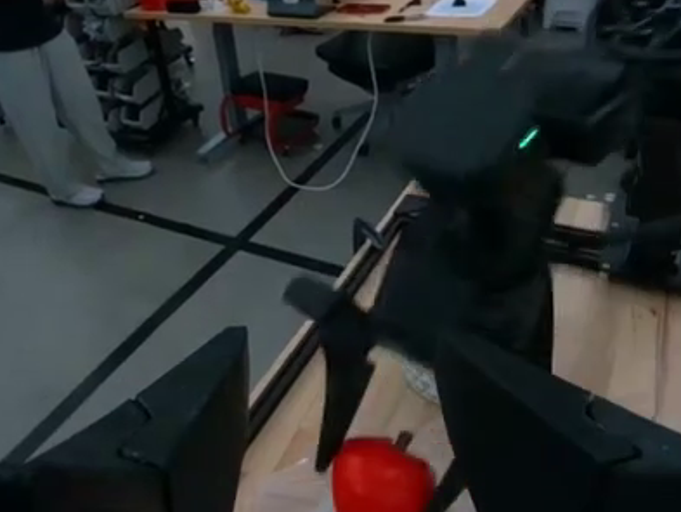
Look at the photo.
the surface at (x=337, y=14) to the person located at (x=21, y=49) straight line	1.37m
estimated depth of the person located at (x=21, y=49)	2.27m
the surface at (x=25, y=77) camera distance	2.35m
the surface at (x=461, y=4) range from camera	2.45m
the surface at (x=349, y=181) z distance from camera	2.89m
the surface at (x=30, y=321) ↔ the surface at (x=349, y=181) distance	1.62m
